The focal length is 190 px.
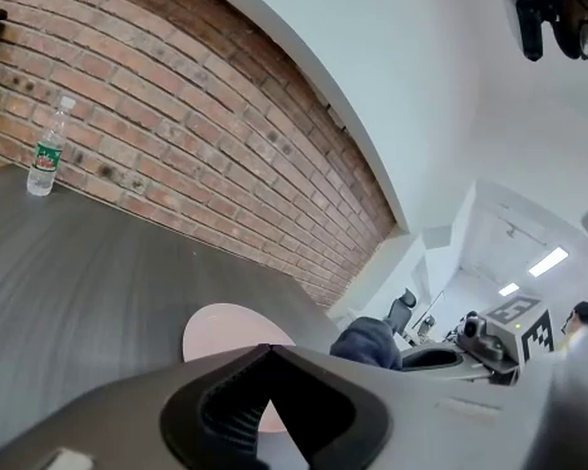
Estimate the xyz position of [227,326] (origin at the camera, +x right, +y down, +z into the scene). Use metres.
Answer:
(-0.126, 0.176, 0.322)

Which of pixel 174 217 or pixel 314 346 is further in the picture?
pixel 174 217

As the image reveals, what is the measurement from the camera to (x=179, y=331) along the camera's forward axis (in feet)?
0.812

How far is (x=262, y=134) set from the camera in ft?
1.946

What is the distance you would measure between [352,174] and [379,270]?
0.775m

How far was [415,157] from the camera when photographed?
916mm

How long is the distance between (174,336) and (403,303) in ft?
8.175

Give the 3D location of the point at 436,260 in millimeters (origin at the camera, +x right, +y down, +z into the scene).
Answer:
(1841, 277, 2167)

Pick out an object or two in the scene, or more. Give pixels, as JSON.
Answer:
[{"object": "plastic water bottle", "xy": [48, 149]}]

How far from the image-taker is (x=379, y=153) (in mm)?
744

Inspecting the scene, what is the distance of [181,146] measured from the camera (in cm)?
46.6

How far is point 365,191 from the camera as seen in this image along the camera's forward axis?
1.027 m

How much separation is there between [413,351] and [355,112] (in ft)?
2.254

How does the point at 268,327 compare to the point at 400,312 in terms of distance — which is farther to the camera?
the point at 400,312

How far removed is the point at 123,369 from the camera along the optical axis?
134 millimetres

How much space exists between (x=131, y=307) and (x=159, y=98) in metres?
0.525

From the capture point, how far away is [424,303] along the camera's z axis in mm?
3471

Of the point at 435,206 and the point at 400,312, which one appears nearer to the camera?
the point at 435,206
